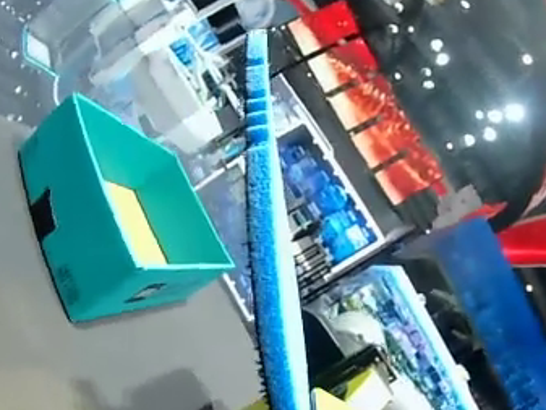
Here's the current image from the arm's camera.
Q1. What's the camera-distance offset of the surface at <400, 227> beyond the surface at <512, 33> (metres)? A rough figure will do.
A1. around 2.5 m

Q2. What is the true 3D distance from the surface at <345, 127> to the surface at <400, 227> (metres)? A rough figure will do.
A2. around 2.2 m

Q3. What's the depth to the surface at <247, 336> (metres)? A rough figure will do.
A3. around 0.9 m

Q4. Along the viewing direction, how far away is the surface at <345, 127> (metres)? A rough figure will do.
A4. around 6.5 m

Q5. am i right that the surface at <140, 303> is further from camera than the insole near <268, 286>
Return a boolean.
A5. true

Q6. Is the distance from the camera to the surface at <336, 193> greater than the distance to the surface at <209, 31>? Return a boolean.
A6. true

